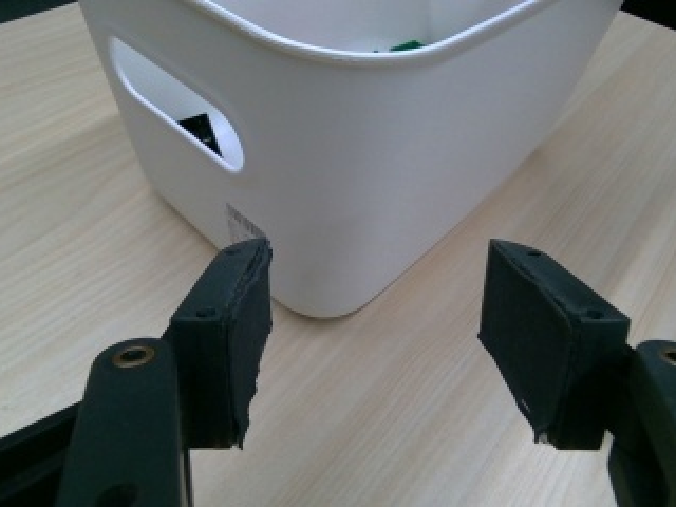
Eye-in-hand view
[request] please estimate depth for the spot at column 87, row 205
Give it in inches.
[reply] 10.6
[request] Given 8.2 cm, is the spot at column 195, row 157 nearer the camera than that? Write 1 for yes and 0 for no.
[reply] 0
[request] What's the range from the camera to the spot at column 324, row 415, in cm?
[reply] 20.5
